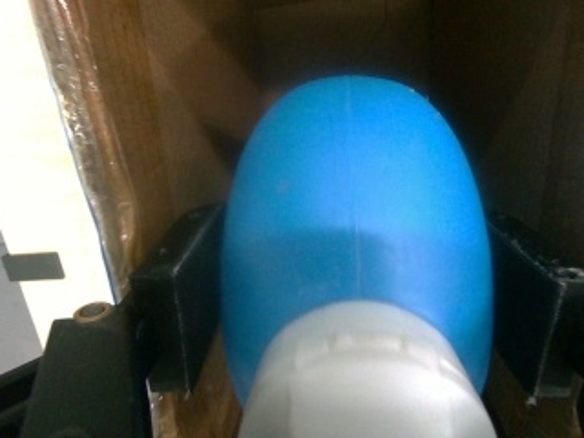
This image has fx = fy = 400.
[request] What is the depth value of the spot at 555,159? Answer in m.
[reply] 0.092m
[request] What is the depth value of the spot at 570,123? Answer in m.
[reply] 0.086m
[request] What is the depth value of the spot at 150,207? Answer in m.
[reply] 0.075m
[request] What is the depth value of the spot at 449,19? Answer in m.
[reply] 0.169m
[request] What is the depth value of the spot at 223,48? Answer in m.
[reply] 0.148m
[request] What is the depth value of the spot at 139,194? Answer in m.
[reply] 0.084m
